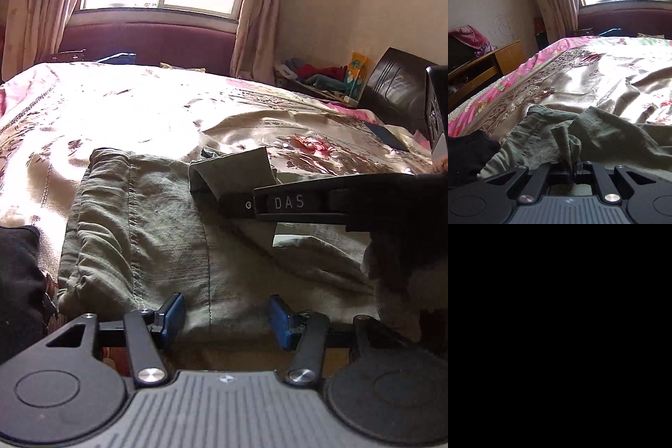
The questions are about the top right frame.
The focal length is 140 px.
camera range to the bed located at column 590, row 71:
43.8 cm
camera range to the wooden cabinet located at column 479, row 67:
106.3 cm
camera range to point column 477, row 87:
100.5 cm
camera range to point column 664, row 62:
39.2 cm
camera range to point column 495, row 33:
156.8 cm
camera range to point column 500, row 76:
118.0 cm
